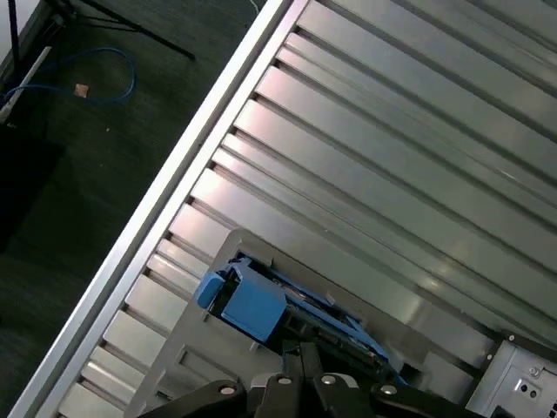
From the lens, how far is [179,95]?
3.810 feet

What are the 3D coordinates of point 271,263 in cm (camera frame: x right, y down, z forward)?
(-0.7, 4.5, 31.1)

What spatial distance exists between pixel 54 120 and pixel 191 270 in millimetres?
1131

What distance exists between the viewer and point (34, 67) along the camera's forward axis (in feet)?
3.017

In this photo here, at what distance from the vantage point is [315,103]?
1.106ft

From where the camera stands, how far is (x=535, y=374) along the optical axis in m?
0.285

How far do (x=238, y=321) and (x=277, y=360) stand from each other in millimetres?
167

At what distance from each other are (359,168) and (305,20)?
15.7cm

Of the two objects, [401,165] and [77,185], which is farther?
[77,185]

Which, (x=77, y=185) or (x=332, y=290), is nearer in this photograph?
(x=332, y=290)

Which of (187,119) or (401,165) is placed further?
(187,119)

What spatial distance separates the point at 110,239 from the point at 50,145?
14.02 inches

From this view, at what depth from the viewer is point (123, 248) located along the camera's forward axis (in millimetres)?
328

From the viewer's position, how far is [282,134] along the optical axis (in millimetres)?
336

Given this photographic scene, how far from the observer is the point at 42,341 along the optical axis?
1.112 meters

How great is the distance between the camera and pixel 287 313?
0.570 ft

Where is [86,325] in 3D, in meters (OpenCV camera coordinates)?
(-0.185, 0.108, 0.329)

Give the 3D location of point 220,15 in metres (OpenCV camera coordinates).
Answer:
(-0.201, -0.686, 1.182)

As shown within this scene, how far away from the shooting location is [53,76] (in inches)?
45.71

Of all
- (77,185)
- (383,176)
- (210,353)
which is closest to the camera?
(210,353)

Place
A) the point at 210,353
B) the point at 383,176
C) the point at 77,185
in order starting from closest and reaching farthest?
the point at 210,353 → the point at 383,176 → the point at 77,185

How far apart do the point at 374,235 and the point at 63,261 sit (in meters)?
1.137

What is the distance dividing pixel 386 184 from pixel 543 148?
16.1 centimetres
